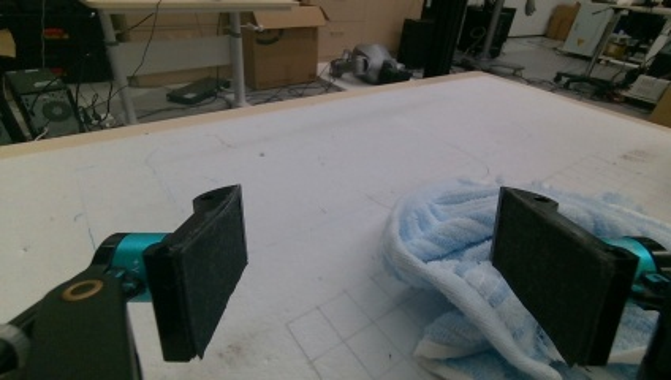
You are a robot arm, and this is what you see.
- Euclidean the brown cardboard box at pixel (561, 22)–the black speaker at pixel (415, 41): 263.2 cm
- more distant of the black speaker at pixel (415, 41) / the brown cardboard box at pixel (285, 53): the black speaker
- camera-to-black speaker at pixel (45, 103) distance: 125.3 cm
